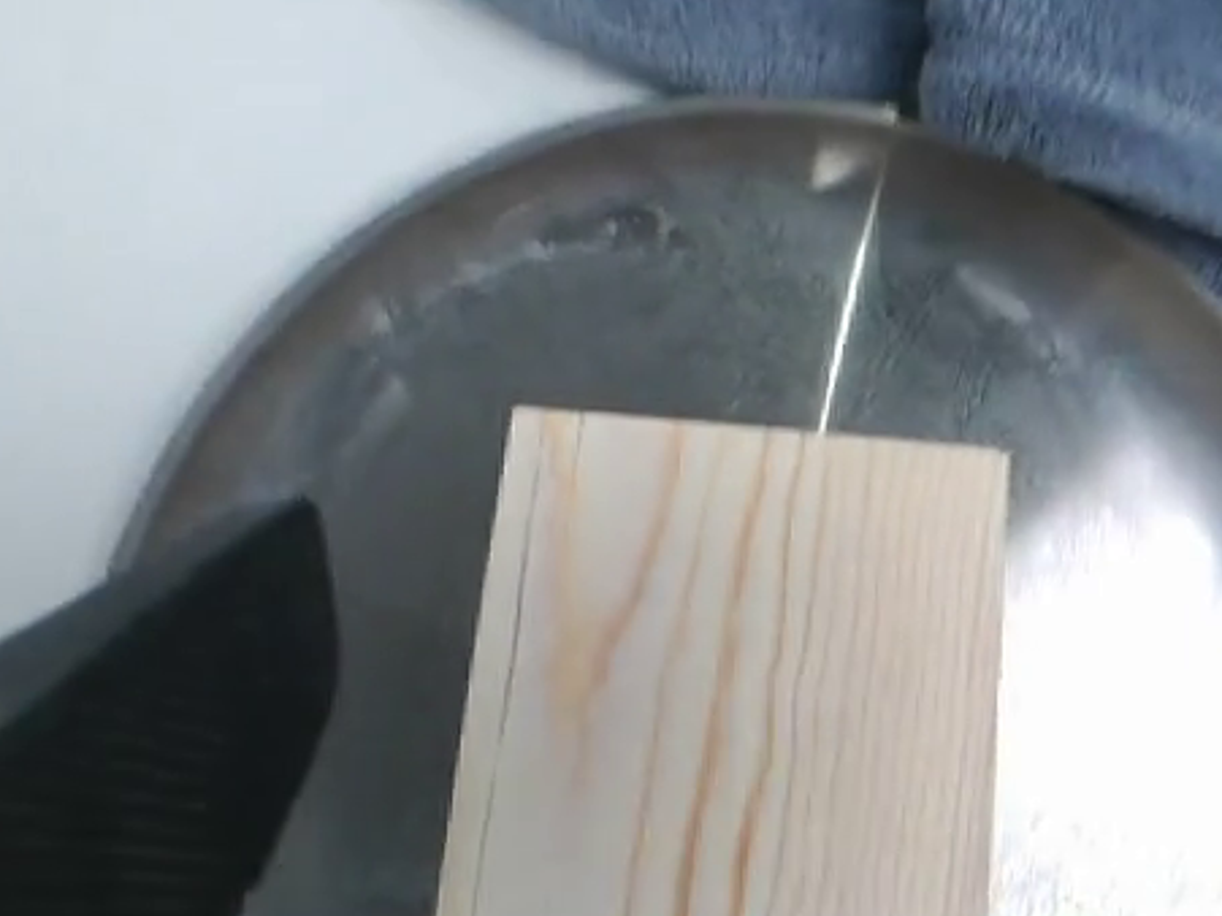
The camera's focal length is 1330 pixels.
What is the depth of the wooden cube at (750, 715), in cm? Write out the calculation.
Physical span: about 7.7 cm
Endpoints: (470, 693), (994, 735)
Apparent span = sqrt((994 - 470)^2 + (735 - 693)^2) = 526 px
Depth = focal length * physical span / apparent span = 1330 * 7.7 / 526 = 19.5 cm
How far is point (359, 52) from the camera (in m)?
0.30
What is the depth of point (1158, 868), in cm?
26.7
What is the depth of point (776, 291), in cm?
29.1
